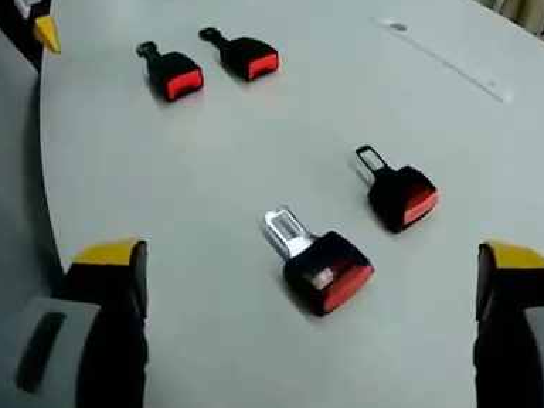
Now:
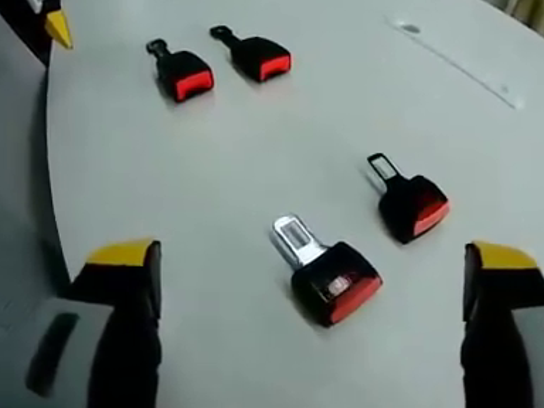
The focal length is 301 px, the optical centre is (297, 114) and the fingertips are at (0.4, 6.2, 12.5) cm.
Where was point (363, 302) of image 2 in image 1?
[355, 290]
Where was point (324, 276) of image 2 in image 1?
[315, 266]
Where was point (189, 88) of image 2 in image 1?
[179, 88]
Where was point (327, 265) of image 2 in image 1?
[318, 255]
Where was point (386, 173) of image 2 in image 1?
[374, 165]
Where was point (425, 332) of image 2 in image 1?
[419, 320]
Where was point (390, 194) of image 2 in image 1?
[378, 185]
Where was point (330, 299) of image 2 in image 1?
[323, 288]
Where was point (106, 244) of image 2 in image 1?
[94, 243]
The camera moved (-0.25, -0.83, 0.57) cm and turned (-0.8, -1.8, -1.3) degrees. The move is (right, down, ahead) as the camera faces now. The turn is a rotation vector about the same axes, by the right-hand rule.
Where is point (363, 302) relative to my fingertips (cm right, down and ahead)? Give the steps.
Same point in image 1: (355, 290)
Lens distortion: too large to triangulate
Estimated depth ≈ 17.6 cm
Right of the camera ≈ 4.6 cm
Down from the camera ≈ 13.0 cm
Offset = (right, down, depth) − fingertips = (4.6, 13.0, 17.6) − (0.4, 6.2, 12.5) = (4.2, 6.8, 5.1) cm
Would the fingertips close on that exact spot? no
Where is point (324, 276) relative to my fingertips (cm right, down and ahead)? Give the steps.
Same point in image 1: (315, 266)
Lens distortion: too large to triangulate
Estimated depth ≈ 17.7 cm
Right of the camera ≈ 1.8 cm
Down from the camera ≈ 10.7 cm
Offset = (right, down, depth) − fingertips = (1.8, 10.7, 17.7) − (0.4, 6.2, 12.5) = (1.4, 4.5, 5.2) cm
Would the fingertips close on that exact spot? no
